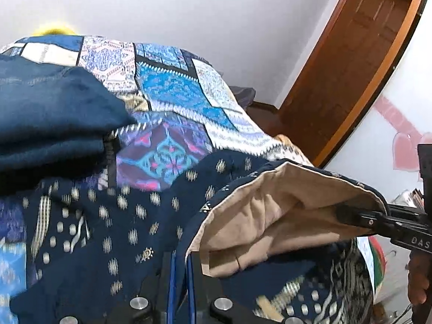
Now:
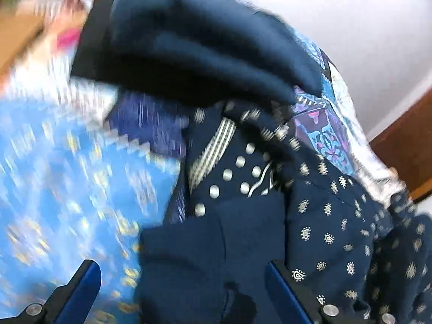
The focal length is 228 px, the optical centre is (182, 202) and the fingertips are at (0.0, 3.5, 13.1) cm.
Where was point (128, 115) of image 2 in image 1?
out of view
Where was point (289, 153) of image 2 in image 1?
[86, 206]
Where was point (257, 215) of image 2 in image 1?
[67, 269]
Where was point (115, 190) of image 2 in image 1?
out of view
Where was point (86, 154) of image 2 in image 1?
out of view
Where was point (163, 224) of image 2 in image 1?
[25, 290]
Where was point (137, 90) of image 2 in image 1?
out of view
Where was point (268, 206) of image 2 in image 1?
[75, 257]
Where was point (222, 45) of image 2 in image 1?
[17, 144]
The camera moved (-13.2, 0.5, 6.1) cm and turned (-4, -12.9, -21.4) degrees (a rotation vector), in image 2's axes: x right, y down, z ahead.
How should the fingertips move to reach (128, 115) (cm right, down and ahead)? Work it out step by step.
Match in image 1: out of view, so can't triangulate
Depth ≈ 18.4 cm
Right of the camera ≈ -4.6 cm
Down from the camera ≈ -7.5 cm
From the fingertips = (right, down, depth) - fingertips = (-4.6, -7.5, 18.4) - (0.0, 3.5, 13.1) = (-4.6, -11.0, 5.3) cm
Between the fingers? no
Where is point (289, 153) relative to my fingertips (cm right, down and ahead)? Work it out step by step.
Match in image 1: (86, 206)
Lens distortion: too large to triangulate
Depth ≈ 18.6 cm
Right of the camera ≈ 9.7 cm
Down from the camera ≈ -4.4 cm
From the fingertips = (right, down, depth) - fingertips = (9.7, -4.4, 18.6) - (0.0, 3.5, 13.1) = (9.7, -7.9, 5.5) cm
Between the fingers? no
